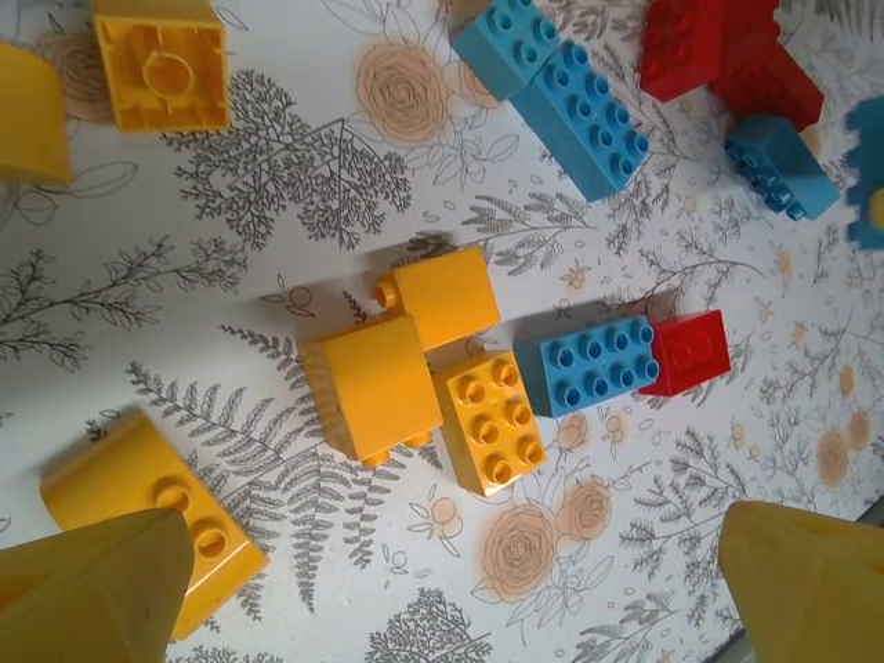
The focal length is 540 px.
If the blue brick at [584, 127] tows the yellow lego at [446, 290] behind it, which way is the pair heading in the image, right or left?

Right.

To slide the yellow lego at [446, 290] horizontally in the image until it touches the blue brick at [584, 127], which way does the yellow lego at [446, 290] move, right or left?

Right.

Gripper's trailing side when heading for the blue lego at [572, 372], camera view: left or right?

Left.

